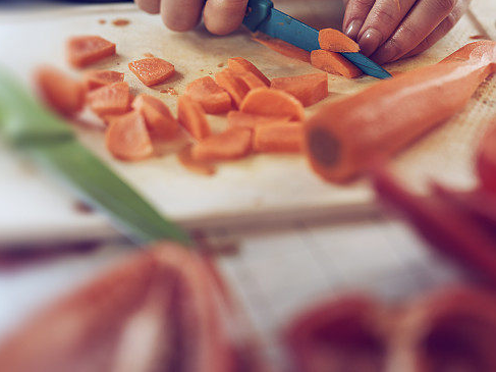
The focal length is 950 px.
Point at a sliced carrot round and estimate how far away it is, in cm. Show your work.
Pixel: (272, 104)
Edge pixels: (243, 100), (302, 108)
Size in pixels = sqrt((302 - 243)^2 + (108 - 100)^2) = 60 px
True size ≈ 3.4 cm
Depth = focal length * true size / size in pixels = 950 * 3.4 / 60 = 53.8 cm
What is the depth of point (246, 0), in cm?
61.0
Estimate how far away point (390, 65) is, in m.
0.604
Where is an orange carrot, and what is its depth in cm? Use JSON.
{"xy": [393, 114], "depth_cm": 51.4}
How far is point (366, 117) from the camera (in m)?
0.496
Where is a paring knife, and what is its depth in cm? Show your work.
Pixel: (297, 33)
Edge pixels: (248, 4), (389, 76)
Size in pixels = sqrt((389 - 248)^2 + (76 - 4)^2) = 158 px
True size ≈ 10.3 cm
Depth = focal length * true size / size in pixels = 950 * 10.3 / 158 = 61.9 cm
